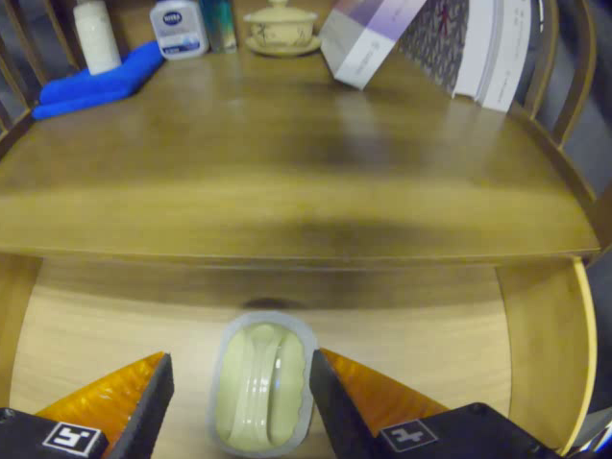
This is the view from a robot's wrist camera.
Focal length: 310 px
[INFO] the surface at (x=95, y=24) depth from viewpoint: 228 millimeters
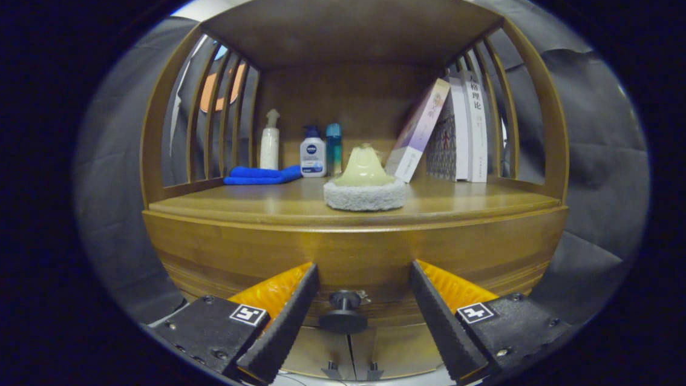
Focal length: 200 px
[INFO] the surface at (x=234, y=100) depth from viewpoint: 350 millimeters
